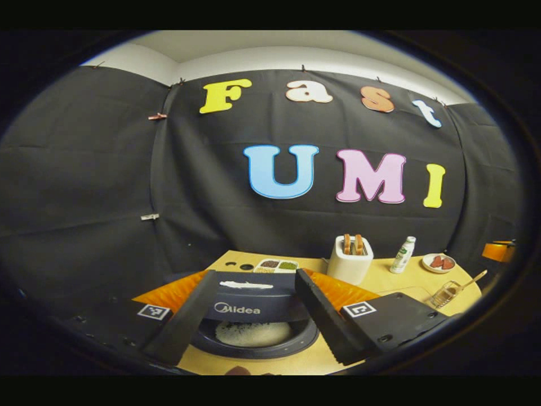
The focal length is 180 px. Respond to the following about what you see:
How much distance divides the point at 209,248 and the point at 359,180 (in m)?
0.849

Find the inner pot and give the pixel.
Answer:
(253, 332)

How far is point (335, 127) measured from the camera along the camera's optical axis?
734mm

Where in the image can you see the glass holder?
(447, 291)

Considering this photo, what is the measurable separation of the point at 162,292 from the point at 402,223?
96.5 cm

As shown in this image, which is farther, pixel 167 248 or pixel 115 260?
pixel 167 248

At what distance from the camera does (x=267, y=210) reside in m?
0.827

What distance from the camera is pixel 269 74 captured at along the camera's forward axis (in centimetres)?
72.6

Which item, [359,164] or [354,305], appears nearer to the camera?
[354,305]

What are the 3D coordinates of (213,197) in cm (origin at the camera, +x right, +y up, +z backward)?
(-27.3, 3.0, -82.9)

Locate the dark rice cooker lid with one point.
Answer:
(253, 299)

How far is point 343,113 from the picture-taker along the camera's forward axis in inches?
28.16

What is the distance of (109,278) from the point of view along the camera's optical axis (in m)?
0.532

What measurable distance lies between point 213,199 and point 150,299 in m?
0.785

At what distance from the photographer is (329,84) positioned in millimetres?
698

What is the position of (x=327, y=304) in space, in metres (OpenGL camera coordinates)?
(0.036, -0.069, -0.089)

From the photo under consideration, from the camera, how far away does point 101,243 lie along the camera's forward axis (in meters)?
0.532

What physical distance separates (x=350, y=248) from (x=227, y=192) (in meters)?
0.605

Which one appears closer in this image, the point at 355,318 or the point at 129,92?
the point at 355,318

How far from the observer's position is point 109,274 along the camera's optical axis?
54.1 centimetres
